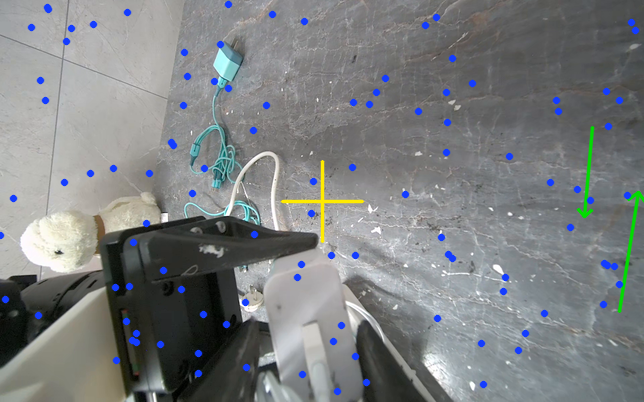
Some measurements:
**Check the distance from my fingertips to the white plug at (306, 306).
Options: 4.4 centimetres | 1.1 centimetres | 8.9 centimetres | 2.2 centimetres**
2.2 centimetres

